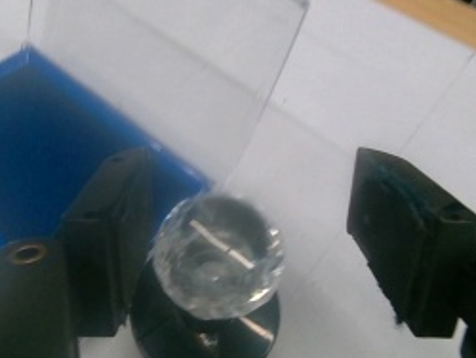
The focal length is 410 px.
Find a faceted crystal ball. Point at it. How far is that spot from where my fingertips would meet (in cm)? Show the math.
Where the fingertips would meet: pixel (250, 199), depth: about 11.2 cm
Faceted crystal ball: pixel (218, 240), depth: about 10.6 cm
Forward = object depth - fingertip depth = 10.6 - 11.2 = -0.6 cm
Right of the fingertips: about -0.9 cm
Down from the fingertips: about 1.0 cm
Straight-line distance = sqrt(forward^2 + right^2 + down^2) = sqrt((-0.6)^2 + (-0.9)^2 + 1.0^2) = 1.5 cm
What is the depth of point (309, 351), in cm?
15.9
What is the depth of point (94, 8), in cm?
20.0
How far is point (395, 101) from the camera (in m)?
0.25
